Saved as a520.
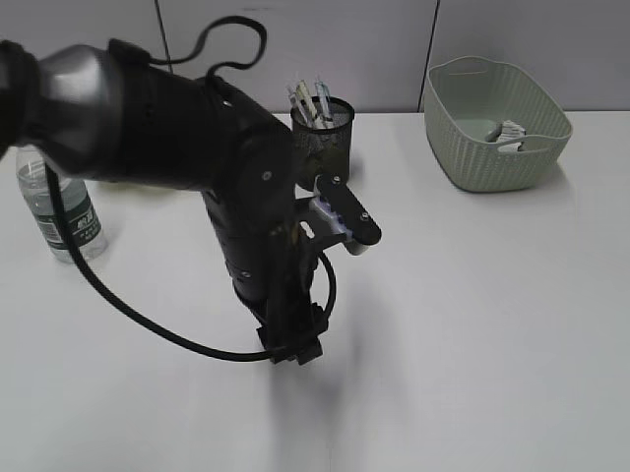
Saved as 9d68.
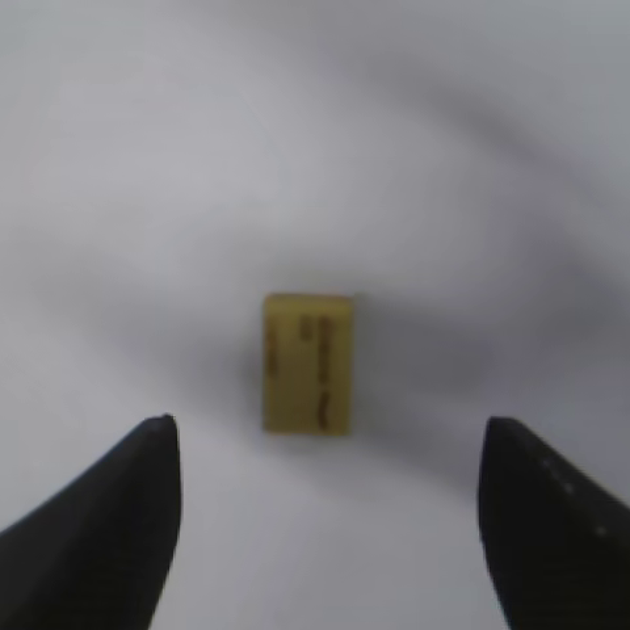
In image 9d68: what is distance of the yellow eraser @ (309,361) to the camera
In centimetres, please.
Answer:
About 14.9cm.
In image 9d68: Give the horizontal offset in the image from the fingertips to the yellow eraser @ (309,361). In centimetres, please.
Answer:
Left 0.3cm.
